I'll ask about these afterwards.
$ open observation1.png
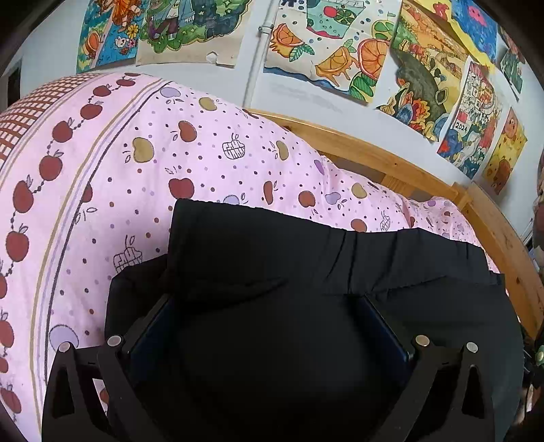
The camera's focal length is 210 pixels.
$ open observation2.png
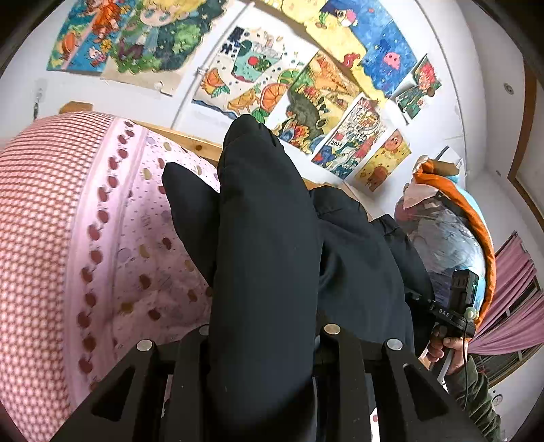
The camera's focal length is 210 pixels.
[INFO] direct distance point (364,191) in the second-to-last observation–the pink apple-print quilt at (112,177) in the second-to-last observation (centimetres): 23.5
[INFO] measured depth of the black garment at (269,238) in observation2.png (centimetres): 8.9
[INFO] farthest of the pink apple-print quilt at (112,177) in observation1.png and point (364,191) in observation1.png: point (364,191) in observation1.png
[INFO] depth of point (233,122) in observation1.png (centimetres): 16.2
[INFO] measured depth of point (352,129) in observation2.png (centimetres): 75.7
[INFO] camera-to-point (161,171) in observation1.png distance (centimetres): 11.4
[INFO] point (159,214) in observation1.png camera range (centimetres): 10.8
